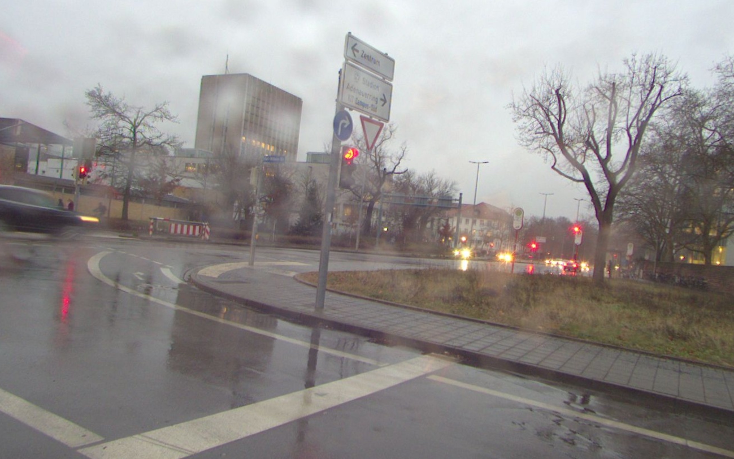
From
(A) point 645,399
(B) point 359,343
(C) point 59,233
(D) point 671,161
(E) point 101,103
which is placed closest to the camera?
(A) point 645,399

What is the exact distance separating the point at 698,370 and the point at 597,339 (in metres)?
1.81

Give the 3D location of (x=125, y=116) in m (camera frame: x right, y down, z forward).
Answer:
(-23.57, -10.59, 53.72)

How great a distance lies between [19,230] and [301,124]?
1266 cm

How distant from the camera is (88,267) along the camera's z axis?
43.7 ft

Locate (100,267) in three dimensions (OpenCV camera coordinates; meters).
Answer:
(-6.74, 0.92, 13.82)

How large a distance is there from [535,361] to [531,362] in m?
0.10

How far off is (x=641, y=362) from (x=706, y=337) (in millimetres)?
2725

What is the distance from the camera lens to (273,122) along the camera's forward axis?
11088 millimetres

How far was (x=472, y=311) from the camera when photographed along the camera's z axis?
40.4ft

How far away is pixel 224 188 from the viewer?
69.3 metres

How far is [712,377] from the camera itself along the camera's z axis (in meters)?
8.73

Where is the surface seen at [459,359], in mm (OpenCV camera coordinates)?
(1400, 1899, 8476)

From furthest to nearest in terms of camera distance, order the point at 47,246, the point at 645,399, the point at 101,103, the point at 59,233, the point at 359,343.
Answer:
the point at 101,103 > the point at 59,233 > the point at 47,246 > the point at 359,343 > the point at 645,399

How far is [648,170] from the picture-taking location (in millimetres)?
54569

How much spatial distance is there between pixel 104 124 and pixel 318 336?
53579 millimetres

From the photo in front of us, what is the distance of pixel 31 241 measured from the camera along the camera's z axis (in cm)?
1803

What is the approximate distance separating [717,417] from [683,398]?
40 cm

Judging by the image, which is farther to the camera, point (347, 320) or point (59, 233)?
point (59, 233)

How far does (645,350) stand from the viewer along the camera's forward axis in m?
10.1

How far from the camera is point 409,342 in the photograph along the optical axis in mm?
9108

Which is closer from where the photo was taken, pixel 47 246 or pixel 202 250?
pixel 47 246

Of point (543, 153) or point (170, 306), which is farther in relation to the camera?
point (543, 153)
